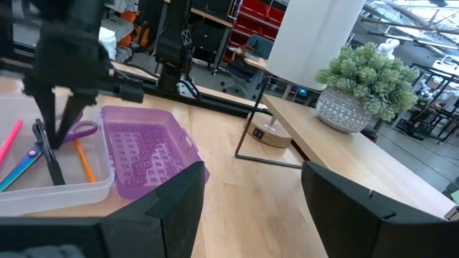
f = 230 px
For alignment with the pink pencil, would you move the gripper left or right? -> Left.
